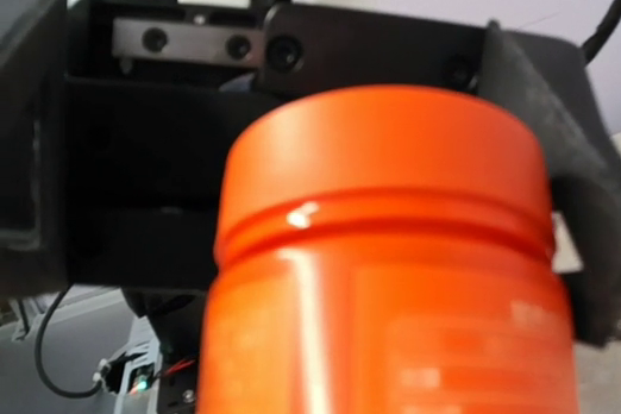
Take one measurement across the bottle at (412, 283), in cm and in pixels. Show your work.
Physical size ≈ 4.4 cm
Endpoints: (214, 283), (560, 283)
Size in the image = 560 − 214 = 346 px
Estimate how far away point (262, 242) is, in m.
0.070
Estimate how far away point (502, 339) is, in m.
0.063
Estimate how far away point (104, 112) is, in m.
0.123
